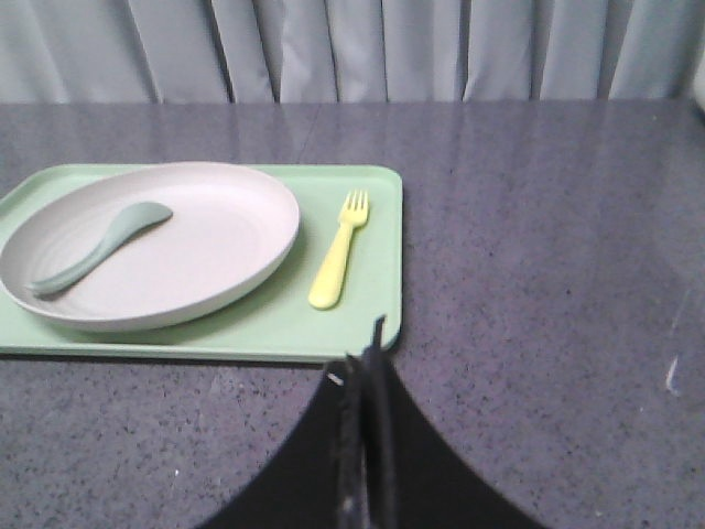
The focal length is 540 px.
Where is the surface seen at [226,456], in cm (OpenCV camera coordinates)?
(-6.5, 10.9, 29.0)

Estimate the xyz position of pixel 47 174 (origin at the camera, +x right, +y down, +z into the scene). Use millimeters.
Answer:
(-312, -80, 567)

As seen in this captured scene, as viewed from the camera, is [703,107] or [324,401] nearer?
[324,401]

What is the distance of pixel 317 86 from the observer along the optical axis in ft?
2.468

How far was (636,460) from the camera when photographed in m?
0.280

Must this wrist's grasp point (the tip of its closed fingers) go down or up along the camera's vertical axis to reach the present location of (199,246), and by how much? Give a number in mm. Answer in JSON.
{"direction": "up", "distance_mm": 36}

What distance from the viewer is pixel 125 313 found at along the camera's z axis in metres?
0.382

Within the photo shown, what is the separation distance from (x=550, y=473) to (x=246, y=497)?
250 mm

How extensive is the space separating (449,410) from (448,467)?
0.248m

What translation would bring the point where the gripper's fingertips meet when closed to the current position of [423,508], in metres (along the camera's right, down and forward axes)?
(0.006, -0.002, -0.053)

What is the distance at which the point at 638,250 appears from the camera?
1.421 feet

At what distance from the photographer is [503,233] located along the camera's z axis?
462mm

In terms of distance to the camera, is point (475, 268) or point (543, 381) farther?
point (475, 268)

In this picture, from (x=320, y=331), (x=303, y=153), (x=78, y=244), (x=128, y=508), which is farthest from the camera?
(x=303, y=153)

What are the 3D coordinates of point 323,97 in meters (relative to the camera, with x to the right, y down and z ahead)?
(-0.036, -0.216, 0.760)

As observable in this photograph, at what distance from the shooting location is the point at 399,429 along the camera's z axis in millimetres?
84

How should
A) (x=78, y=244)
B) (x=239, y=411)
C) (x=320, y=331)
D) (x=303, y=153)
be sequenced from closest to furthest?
(x=239, y=411) → (x=320, y=331) → (x=78, y=244) → (x=303, y=153)

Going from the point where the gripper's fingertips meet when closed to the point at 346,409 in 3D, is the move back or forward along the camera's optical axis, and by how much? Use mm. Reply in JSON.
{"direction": "back", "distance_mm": 26}

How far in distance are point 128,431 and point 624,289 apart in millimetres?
342

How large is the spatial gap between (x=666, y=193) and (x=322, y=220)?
32.1cm

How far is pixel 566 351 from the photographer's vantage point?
0.345m

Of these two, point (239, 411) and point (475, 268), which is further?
point (475, 268)

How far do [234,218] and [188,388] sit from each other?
19.0 cm

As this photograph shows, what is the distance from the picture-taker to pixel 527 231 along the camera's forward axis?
462 mm

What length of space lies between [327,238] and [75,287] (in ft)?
0.646

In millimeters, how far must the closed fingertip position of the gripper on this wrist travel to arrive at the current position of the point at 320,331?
251

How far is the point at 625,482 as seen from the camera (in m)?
0.270
